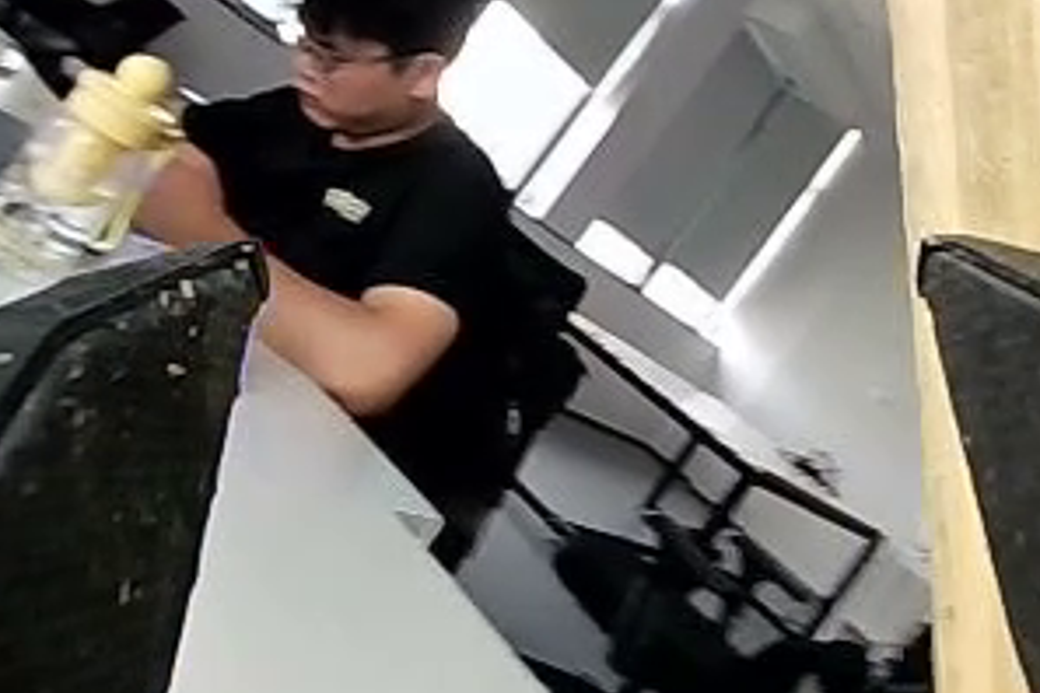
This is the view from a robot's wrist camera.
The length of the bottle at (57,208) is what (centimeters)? My estimate is 18 centimeters.
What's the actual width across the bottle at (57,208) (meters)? I'd put it at 0.09 meters.
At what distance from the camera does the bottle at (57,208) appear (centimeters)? 78 centimeters, roughly.
